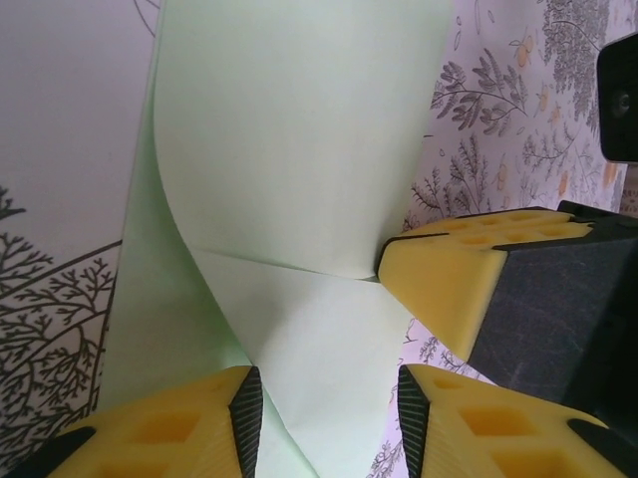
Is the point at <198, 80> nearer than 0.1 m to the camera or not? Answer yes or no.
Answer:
yes
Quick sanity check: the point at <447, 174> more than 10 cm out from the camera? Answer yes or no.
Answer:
yes
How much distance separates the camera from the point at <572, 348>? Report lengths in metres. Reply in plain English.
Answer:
From the lens, the point at <572, 348> is about 0.110 m away.
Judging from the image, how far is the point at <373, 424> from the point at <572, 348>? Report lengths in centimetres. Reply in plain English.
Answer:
The 3D distance between the point at <373, 424> and the point at <572, 348> comes to 8.1 cm.
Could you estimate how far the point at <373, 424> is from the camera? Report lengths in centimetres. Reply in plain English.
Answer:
Along the camera's viewing axis, the point at <373, 424> is 15.5 cm out.
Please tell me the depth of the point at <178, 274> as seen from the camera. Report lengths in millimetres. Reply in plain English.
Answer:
Along the camera's viewing axis, the point at <178, 274> is 85 mm out.
